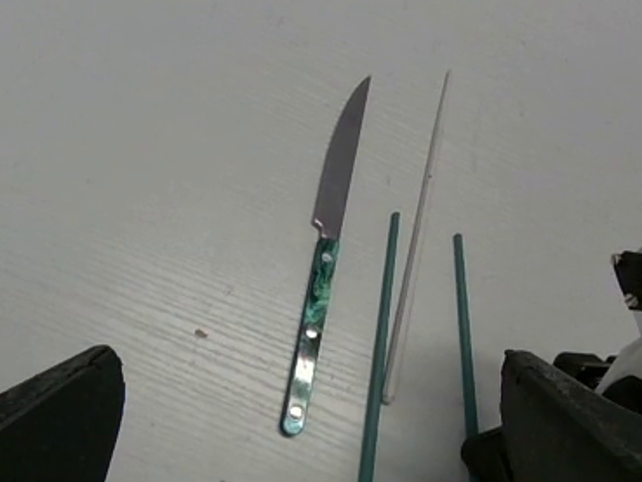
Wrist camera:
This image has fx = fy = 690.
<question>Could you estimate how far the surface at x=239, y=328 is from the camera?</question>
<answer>37.7 centimetres</answer>
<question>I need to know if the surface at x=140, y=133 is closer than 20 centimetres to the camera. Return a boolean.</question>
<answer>false</answer>
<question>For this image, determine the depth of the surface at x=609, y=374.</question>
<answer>27.8 centimetres</answer>
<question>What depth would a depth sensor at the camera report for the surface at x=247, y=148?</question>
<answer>41.5 centimetres</answer>
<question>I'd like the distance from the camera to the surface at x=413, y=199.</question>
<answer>43.3 centimetres</answer>
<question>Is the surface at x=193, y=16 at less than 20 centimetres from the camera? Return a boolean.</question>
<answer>false</answer>
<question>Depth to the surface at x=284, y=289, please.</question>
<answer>39.1 centimetres</answer>
